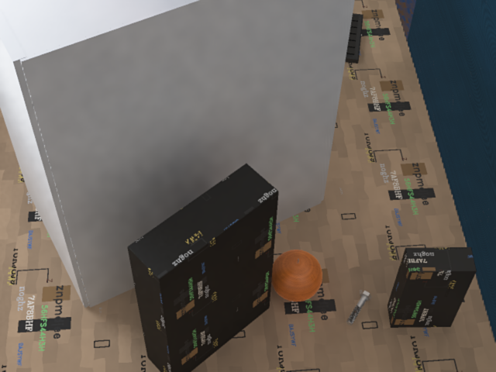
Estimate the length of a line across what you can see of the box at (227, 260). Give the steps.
Actual size ~ 21.8 cm
Edge pixels: (141, 321), (275, 227)
Size in pixels = sqrt((275 - 141)**2 + (321 - 227)**2) = 164 px
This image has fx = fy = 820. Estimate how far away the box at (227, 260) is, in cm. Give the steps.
Distance from the camera = focal length * actual size / size in pixels = 820 * 21.8 / 164 = 109.0 cm
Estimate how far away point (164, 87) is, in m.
0.96
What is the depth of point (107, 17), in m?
0.87
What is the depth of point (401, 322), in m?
1.21
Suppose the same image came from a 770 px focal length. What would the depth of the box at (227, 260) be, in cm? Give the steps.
Distance from the camera = focal length * actual size / size in pixels = 770 * 21.8 / 164 = 102.4 cm
